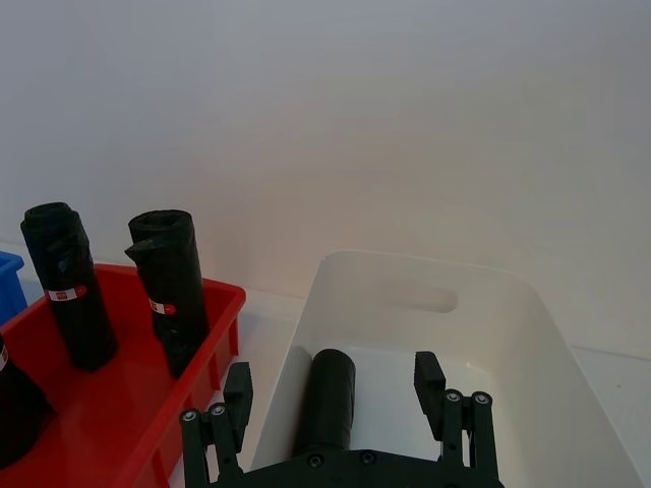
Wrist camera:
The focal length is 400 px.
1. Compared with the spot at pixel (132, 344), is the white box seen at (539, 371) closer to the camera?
yes
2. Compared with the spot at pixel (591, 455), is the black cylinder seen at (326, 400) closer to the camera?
no
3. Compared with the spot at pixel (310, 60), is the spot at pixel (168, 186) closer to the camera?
no
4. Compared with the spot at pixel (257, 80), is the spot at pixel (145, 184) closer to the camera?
no
